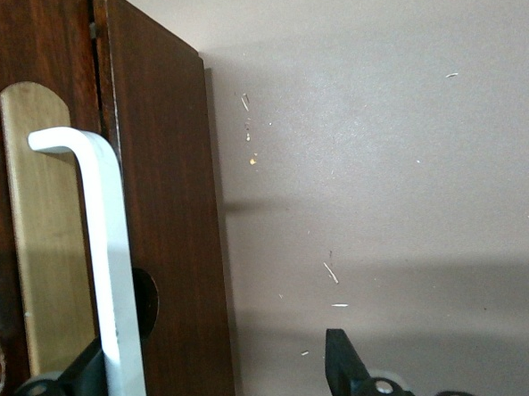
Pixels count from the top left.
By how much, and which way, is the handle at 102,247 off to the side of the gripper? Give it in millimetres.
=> 42 millimeters left.
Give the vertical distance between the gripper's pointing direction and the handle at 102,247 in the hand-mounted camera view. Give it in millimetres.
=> 50 millimeters up.
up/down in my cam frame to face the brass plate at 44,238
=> Up.
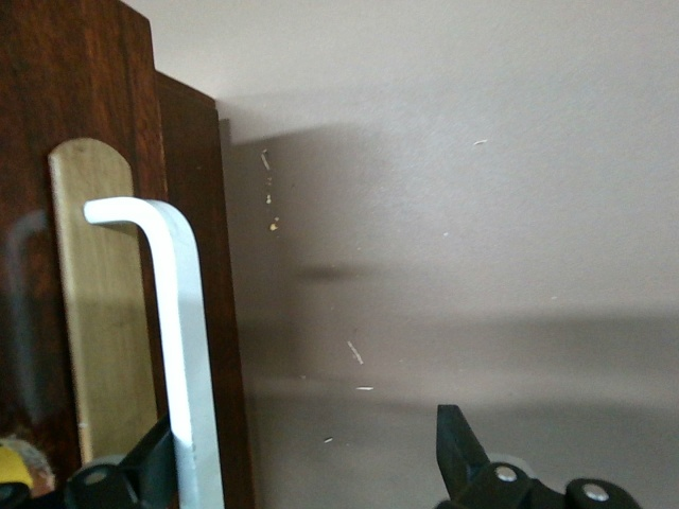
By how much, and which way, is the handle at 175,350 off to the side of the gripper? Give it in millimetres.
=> 41 millimeters left.
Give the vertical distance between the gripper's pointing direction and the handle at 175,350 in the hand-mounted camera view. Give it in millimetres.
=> 37 millimeters up.
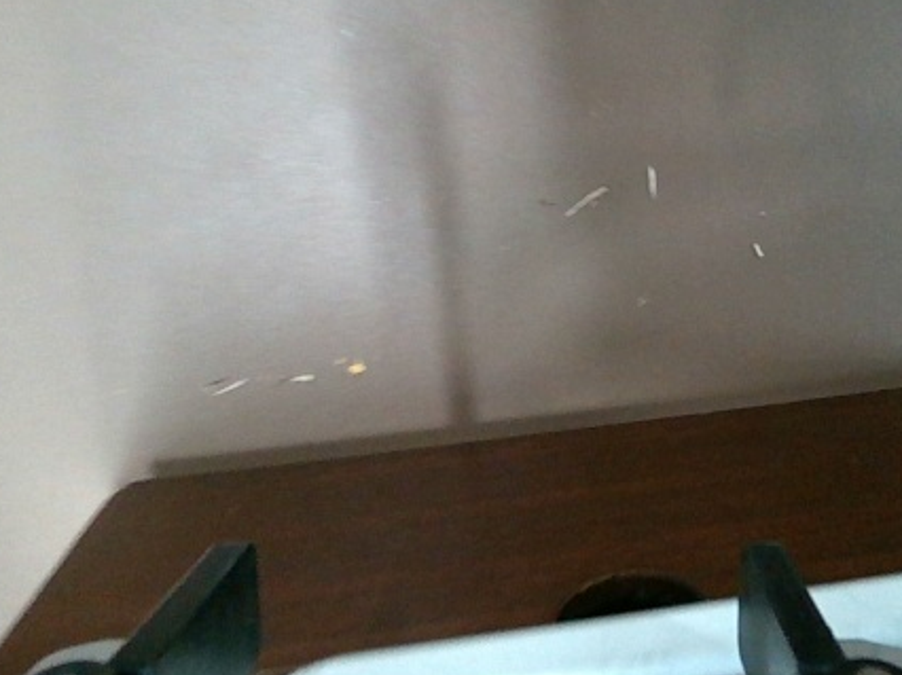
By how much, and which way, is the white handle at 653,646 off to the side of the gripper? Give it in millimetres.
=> 30 millimeters right.
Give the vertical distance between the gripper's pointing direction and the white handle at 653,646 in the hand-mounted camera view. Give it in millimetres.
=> 14 millimeters down.
